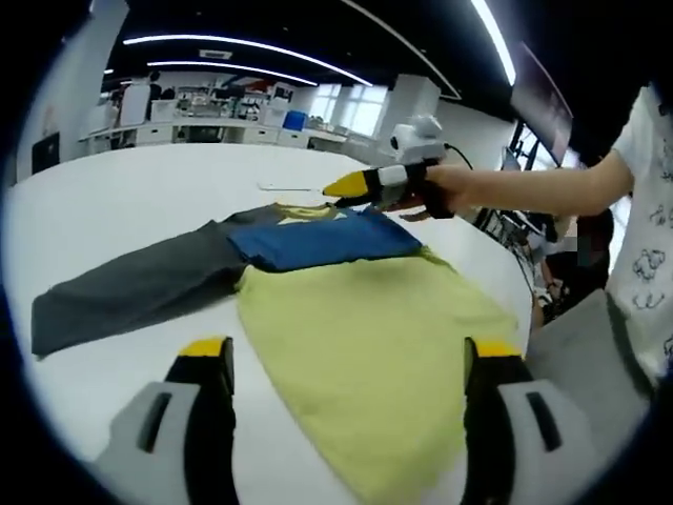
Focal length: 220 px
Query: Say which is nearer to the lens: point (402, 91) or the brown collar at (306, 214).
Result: brown collar at (306, 214)
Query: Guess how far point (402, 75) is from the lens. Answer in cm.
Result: 378.4
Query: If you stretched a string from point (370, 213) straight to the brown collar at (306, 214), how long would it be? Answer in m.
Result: 0.149
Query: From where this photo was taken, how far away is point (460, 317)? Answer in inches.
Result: 11.0
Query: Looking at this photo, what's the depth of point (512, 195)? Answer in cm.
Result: 23.3
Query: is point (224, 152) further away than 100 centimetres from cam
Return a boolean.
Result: false
